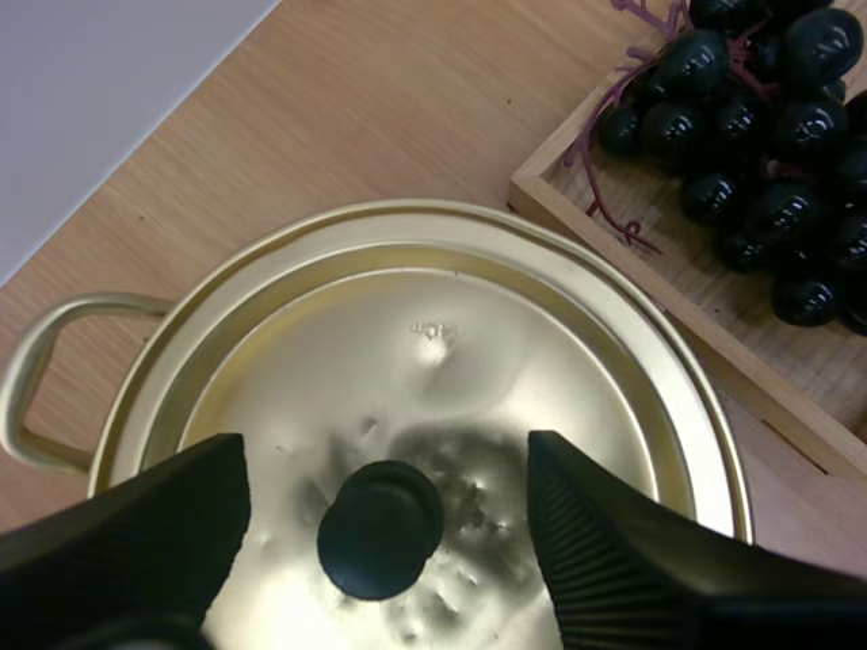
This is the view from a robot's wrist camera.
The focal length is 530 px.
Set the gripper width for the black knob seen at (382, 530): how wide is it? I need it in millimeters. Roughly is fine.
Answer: 23 millimeters.
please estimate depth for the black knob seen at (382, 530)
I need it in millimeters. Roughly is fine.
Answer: 111 millimeters.
